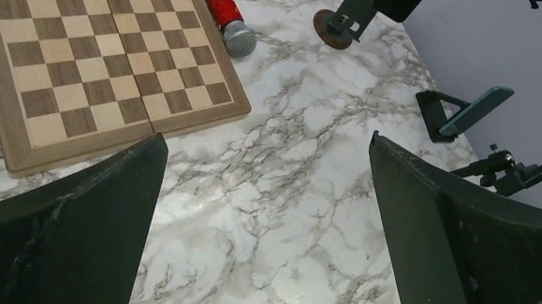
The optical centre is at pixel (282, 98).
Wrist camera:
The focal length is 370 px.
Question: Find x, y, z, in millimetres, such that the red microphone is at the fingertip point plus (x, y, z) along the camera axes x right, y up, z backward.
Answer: -58, 112, -396

